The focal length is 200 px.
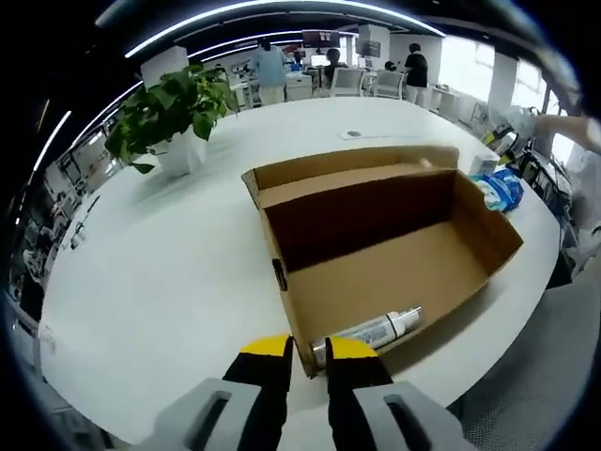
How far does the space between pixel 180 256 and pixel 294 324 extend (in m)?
0.26

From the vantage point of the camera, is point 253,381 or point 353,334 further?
point 353,334

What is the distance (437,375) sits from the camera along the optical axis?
151 millimetres

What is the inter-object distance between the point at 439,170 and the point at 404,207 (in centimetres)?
8.0

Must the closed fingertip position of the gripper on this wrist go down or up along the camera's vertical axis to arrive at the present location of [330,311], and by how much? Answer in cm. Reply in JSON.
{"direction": "down", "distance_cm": 2.4}

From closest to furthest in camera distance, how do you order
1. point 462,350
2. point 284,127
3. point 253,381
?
point 253,381 < point 462,350 < point 284,127

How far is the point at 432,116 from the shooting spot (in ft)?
2.34

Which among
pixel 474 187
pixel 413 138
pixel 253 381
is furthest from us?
pixel 413 138

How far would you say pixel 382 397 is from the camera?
0.166 feet

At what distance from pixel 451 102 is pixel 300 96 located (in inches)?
128.05

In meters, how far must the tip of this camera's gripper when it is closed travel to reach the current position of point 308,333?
0.09

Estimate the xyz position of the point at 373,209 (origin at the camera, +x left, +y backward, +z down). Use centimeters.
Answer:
(-7.9, -23.6, -4.3)

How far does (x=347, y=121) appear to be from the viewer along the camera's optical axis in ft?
1.86

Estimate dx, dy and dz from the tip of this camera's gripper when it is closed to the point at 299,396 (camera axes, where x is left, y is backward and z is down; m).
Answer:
(0.009, -0.034, 0.104)

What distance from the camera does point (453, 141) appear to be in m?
0.51

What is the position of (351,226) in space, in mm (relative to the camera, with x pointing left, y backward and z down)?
(-52, -243, -22)

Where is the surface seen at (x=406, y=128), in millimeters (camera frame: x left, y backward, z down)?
(-336, -547, -407)

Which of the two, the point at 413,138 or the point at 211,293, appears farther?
the point at 413,138

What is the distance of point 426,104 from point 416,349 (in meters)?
4.09

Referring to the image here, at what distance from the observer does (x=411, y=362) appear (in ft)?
0.55

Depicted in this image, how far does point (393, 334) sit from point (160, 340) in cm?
29.2

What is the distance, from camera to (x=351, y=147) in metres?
0.44

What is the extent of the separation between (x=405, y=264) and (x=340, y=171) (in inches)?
8.05

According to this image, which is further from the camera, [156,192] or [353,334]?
[156,192]

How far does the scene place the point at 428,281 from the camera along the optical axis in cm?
22.0

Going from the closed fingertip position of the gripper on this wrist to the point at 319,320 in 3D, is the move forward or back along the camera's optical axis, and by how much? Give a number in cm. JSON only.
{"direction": "forward", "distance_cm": 8.1}

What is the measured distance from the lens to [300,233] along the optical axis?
0.728ft
